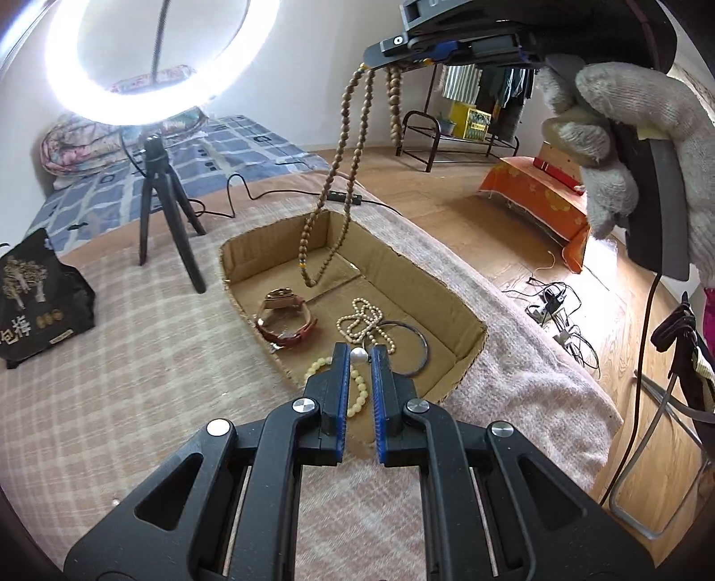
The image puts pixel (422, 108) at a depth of 196.7 centimeters.
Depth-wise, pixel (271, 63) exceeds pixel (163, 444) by 98.3 centimeters.
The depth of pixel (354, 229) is 35.0 centimeters.
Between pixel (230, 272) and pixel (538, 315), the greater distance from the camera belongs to pixel (538, 315).
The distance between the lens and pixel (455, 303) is 27.5 centimeters.
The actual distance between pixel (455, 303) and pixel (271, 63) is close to 166.3 centimeters.
